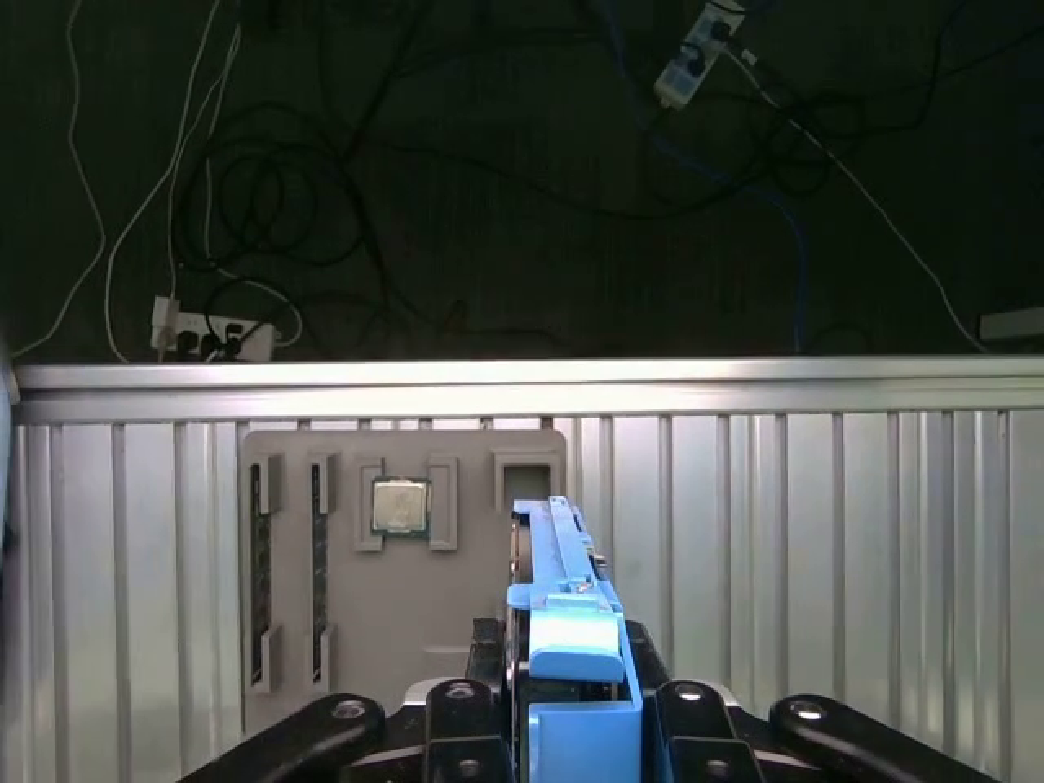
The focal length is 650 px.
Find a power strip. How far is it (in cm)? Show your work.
Position in the image: (180, 333)
Edge pixels: (153, 322), (273, 346)
Apparent span = sqrt((273 - 153)^2 + (346 - 322)^2) = 122 px
True span ≈ 22.0 cm
Distance = focal length * true span / apparent span = 650 * 22.0 / 122 = 117.2 cm
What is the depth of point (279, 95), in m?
1.23
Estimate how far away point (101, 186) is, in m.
1.23
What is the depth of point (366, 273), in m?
1.24
